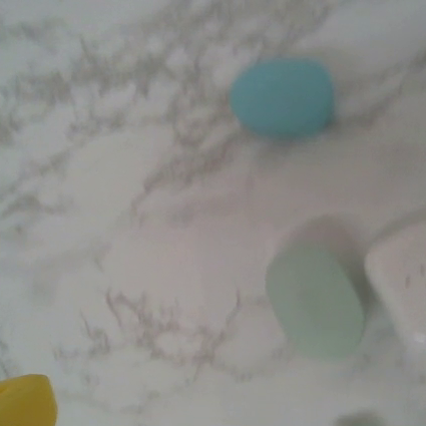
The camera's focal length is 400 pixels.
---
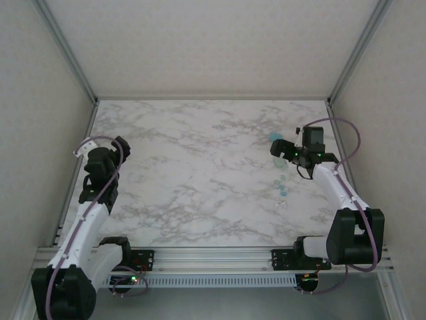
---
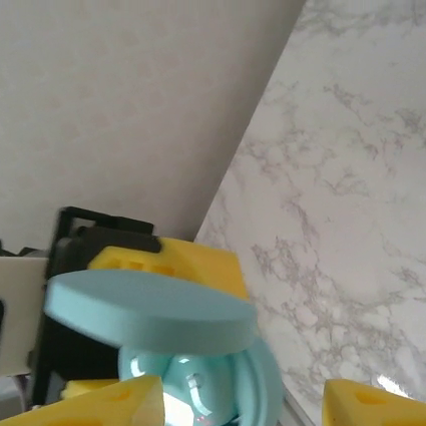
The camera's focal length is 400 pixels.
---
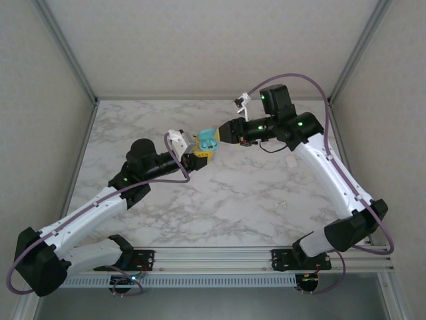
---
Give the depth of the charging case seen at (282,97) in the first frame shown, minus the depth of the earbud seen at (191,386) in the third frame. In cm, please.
11 centimetres
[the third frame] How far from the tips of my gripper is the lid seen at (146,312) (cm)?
~3 centimetres
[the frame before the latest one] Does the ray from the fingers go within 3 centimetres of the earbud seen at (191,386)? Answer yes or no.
yes
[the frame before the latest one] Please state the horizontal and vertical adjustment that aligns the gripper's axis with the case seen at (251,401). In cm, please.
0 centimetres to the right, 1 centimetre down
